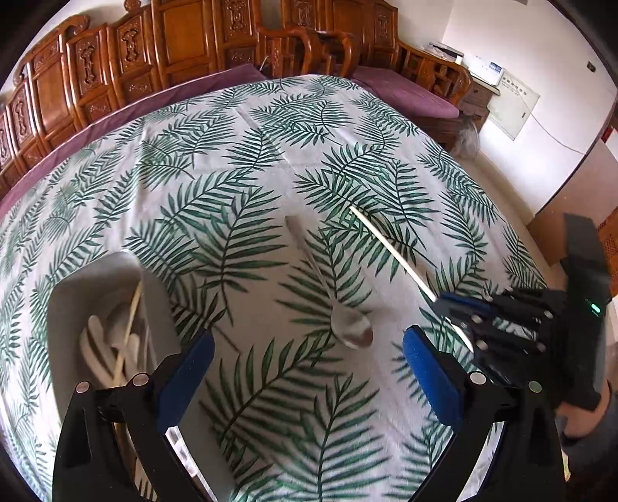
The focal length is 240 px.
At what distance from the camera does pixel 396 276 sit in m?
0.216

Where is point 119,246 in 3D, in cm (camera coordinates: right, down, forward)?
(-21.0, -1.9, 20.2)

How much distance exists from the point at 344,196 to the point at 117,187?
12.28 inches

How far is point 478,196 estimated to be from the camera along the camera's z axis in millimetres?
302

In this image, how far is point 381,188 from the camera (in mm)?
273

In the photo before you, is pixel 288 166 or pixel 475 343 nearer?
pixel 475 343

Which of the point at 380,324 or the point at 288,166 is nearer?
the point at 380,324

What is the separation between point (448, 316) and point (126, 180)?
16.54 inches

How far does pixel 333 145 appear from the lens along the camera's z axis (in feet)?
1.012

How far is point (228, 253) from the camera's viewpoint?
211 mm

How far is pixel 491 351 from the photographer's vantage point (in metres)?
0.120

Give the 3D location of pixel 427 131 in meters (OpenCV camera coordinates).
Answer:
(0.509, -0.560, 0.811)

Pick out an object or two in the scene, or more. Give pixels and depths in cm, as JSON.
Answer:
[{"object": "grey utensil holder", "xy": [112, 293], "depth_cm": 16.8}, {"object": "metal spoon", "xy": [349, 328], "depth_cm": 18.8}]

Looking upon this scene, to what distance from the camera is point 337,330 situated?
0.612 feet

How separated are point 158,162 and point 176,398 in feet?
1.068

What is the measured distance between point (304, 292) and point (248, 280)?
49 mm

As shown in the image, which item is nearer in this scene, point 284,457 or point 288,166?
point 284,457

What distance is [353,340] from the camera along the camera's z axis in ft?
0.603
